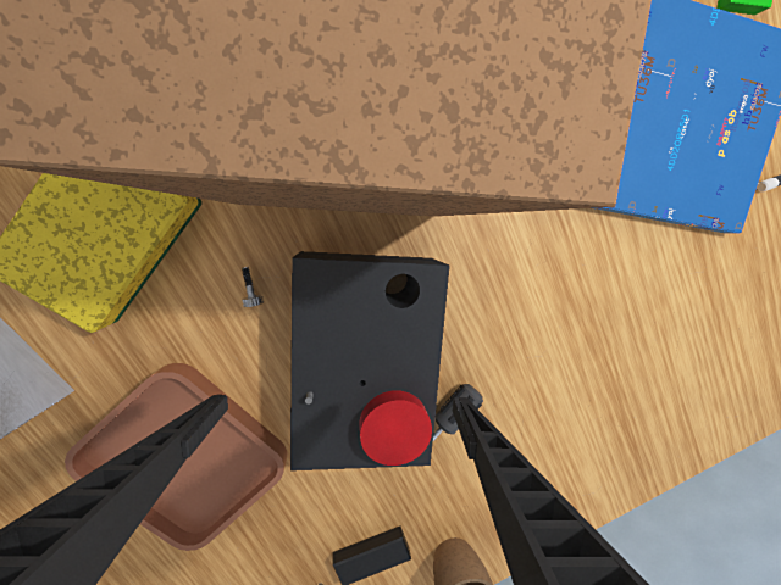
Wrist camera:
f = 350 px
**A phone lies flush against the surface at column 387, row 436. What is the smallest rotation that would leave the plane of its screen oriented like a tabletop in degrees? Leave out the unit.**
0

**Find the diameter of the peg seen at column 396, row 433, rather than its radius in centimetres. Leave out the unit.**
5

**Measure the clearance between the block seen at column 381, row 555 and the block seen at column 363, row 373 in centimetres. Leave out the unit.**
10

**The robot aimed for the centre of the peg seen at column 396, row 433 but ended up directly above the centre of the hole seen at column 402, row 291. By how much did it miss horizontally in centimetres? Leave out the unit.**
10

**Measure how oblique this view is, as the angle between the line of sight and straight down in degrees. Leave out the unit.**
14

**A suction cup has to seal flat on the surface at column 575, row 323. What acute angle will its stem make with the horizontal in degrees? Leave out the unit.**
90

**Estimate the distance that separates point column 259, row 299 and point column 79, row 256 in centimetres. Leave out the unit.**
11

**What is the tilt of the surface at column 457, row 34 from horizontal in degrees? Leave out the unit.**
0

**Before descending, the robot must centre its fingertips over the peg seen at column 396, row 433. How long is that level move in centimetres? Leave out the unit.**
7

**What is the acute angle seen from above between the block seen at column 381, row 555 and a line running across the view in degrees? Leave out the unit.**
18

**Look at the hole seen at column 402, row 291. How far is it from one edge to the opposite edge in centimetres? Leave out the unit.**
2

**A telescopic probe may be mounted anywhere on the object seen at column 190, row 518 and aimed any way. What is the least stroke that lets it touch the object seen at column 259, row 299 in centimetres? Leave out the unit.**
7

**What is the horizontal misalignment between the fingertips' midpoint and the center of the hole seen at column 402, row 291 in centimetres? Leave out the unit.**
5

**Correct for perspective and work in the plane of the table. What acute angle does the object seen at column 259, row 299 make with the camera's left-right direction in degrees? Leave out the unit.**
81

